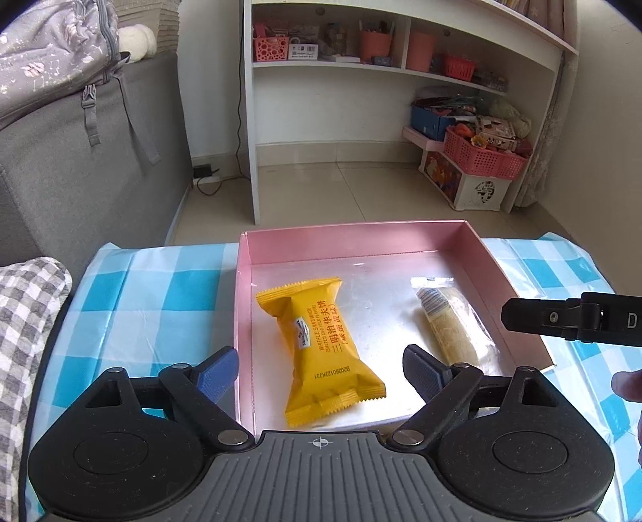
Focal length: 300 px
depth of the spot at (238, 217)
Use m.
=> Close to 0.897 metres.
Is it the spot at (482, 357) or the spot at (186, 300) that's farther from the camera?
=> It would be the spot at (186, 300).
What is the depth value of the spot at (117, 67) in m?
=> The spot at (117, 67) sits about 0.341 metres away.
Does the spot at (494, 267) lie farther from the camera than the spot at (429, 48)? (yes/no)
=> no
Say the depth of the spot at (338, 193). Use m.
=> Approximately 1.029 metres.
How far would I have to move to get from the spot at (494, 267) to the spot at (186, 300) in a straight line in m?
=> About 0.312 metres, straight-line.
How far from the spot at (117, 67) is the spot at (338, 193) in m?
=> Straight line: 0.812 metres.
